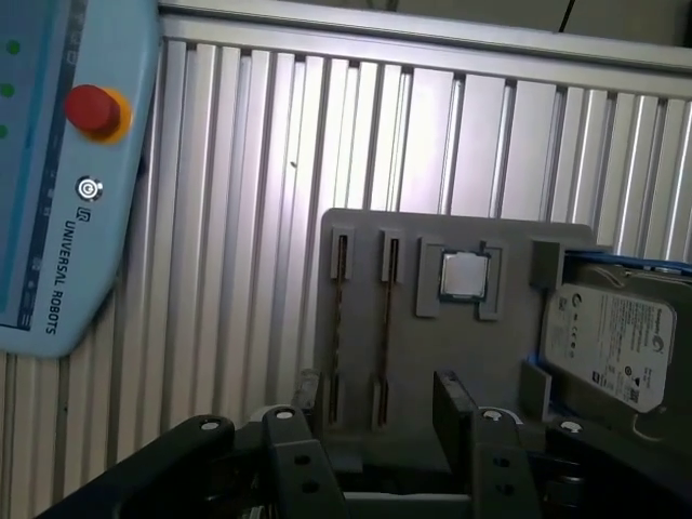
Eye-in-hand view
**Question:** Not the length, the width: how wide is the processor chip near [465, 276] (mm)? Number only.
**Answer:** 33

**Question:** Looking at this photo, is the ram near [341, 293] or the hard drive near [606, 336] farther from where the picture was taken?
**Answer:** ram

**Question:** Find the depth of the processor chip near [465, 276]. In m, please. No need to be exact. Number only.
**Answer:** 0.31

